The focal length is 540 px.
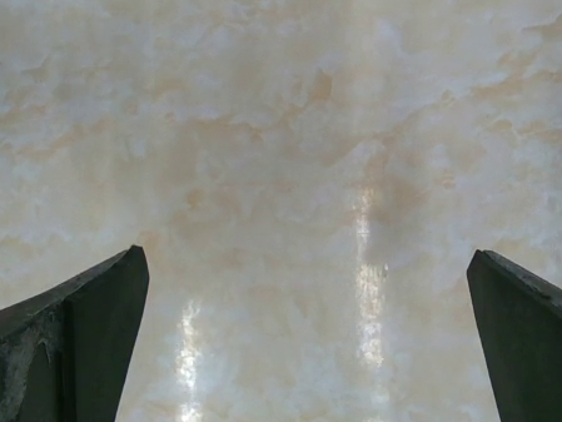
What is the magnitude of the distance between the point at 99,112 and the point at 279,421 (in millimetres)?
246

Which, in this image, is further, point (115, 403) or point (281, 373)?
point (281, 373)

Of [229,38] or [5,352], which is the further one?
[229,38]

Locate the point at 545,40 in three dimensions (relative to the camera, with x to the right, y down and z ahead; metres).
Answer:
(0.153, -0.099, 0.298)

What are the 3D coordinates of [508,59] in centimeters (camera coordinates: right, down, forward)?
(13.4, -8.9, 30.5)

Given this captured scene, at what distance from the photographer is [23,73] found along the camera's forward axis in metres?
0.411

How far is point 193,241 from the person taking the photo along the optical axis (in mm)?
373

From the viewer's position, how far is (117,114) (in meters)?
0.388

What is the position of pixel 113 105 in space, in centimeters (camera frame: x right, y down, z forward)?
(-11.8, -7.5, 38.8)

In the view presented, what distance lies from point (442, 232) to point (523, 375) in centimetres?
21.8

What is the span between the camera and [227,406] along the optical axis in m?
0.369

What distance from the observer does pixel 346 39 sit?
13.17 inches

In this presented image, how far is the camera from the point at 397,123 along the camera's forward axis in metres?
0.326

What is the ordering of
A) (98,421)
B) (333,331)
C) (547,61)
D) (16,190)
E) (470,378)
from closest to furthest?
(98,421), (547,61), (470,378), (333,331), (16,190)

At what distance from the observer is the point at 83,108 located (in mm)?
396

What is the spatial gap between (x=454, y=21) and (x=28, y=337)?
0.976 ft

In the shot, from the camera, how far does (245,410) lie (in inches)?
14.37

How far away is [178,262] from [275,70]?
145mm

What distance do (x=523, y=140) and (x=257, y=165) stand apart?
16.5 centimetres

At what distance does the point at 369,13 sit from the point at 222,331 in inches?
8.95

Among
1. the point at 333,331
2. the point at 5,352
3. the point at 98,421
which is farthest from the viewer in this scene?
the point at 333,331

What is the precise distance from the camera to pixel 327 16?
0.338 m

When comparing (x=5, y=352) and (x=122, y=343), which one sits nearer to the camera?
(x=5, y=352)
